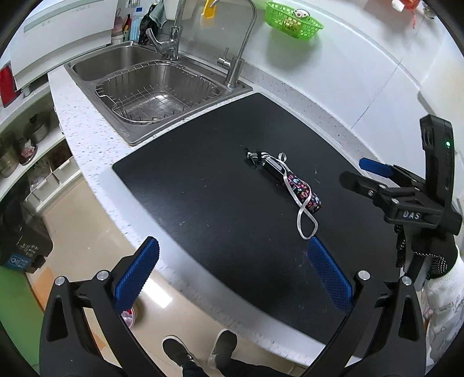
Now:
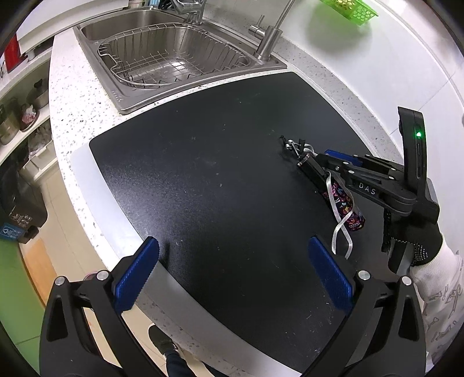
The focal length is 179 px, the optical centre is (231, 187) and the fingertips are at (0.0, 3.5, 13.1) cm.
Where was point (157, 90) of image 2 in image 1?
[152, 126]
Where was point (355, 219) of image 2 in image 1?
[312, 202]
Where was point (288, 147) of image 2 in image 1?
[251, 156]
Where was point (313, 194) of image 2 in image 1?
[278, 186]
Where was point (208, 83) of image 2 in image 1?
[190, 116]
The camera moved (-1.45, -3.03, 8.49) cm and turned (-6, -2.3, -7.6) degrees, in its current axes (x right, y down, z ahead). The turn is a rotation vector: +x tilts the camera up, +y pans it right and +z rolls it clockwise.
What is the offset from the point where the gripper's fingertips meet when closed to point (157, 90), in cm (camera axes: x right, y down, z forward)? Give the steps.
Match in image 1: (152, 126)
Lens distortion: too large to triangulate
Estimated depth: about 19.5 cm
Right of the camera: about -9.8 cm
Down from the camera: about -12.7 cm
From the fingertips = (right, down, depth) - fingertips = (-9.8, -12.7, 19.5) - (0.0, 3.5, 13.1) = (-9.8, -16.2, 6.4) cm
Between the fingers? no
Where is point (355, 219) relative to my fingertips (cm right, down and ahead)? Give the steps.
Match in image 1: (312, 202)
Lens distortion: too large to triangulate
Estimated depth: about 18.7 cm
Right of the camera: about 16.0 cm
Down from the camera: about 4.1 cm
From the fingertips = (right, down, depth) - fingertips = (16.0, 4.1, 18.7) - (0.0, 3.5, 13.1) = (16.0, 0.6, 5.6) cm
Between the fingers? no
